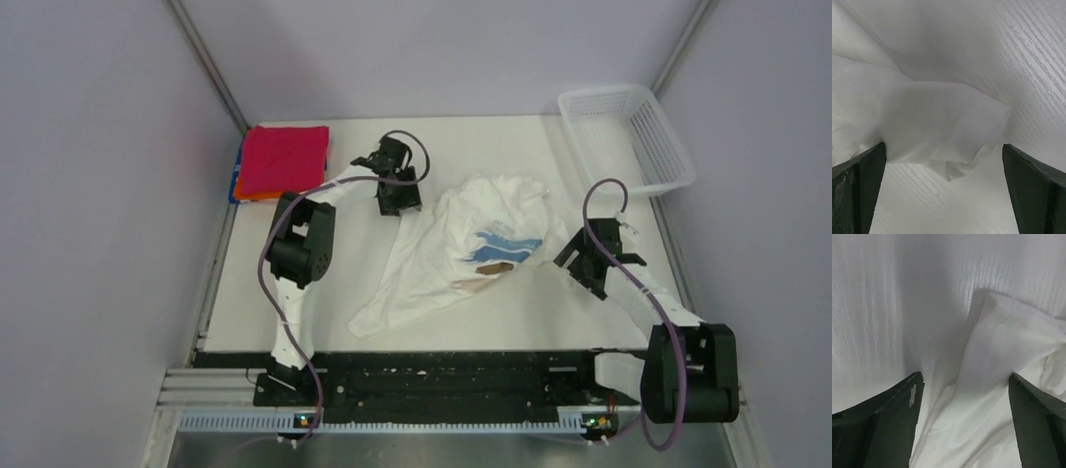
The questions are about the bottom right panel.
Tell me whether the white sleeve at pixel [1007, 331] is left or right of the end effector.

Right, as far as I can tell.

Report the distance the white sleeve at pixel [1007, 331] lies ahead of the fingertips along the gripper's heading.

Close to 2.6 cm.

